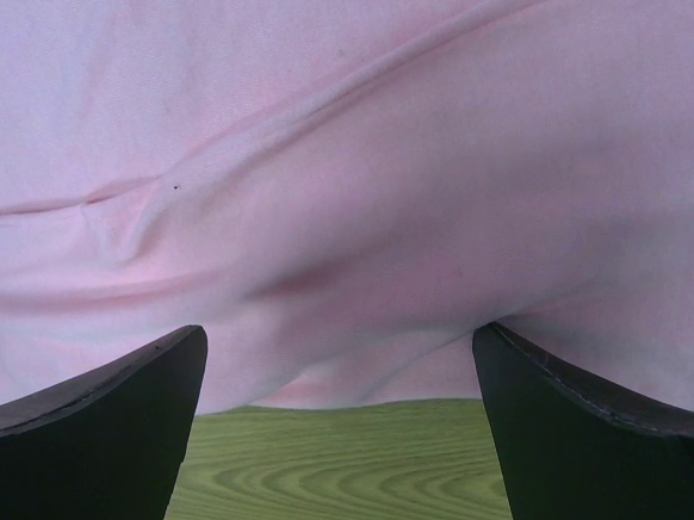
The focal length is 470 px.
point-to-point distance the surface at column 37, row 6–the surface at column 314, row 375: 161 mm
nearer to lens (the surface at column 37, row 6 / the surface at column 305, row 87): The surface at column 305, row 87
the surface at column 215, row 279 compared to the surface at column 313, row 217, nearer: The surface at column 313, row 217
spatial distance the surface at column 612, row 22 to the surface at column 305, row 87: 80 mm
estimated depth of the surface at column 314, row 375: 182 mm
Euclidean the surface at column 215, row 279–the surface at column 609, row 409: 142 mm
